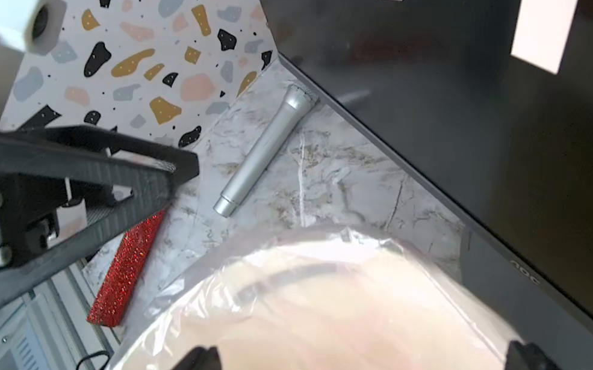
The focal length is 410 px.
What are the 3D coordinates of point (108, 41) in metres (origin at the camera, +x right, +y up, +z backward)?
(-0.259, 0.193, -0.606)

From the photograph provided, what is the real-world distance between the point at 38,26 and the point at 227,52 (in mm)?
529

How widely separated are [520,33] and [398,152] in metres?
0.180

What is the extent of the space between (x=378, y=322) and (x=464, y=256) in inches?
9.26

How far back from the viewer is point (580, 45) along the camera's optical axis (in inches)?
4.93

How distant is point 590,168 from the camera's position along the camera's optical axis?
0.158 metres

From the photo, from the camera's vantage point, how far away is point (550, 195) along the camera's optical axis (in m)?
0.193

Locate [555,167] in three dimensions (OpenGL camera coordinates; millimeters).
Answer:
(125, 7, -177)

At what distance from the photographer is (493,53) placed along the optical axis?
16.3cm

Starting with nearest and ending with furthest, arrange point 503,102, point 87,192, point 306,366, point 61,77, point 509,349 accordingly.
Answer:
1. point 509,349
2. point 503,102
3. point 87,192
4. point 306,366
5. point 61,77

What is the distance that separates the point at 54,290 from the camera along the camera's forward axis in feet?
2.358

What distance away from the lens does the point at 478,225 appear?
27.9cm

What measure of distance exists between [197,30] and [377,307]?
55.5cm

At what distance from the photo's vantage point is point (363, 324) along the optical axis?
27.8 cm

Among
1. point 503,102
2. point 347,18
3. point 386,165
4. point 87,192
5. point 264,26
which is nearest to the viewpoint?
point 503,102

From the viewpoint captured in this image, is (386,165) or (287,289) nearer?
(287,289)

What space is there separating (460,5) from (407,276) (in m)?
0.126

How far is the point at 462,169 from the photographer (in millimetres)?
251

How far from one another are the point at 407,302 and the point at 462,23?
155 mm

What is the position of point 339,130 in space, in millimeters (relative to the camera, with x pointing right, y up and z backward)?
(68, 78, -606)

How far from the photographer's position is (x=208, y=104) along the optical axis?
76.1 centimetres

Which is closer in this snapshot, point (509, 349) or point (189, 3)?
point (509, 349)

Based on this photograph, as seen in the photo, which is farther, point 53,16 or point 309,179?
point 309,179
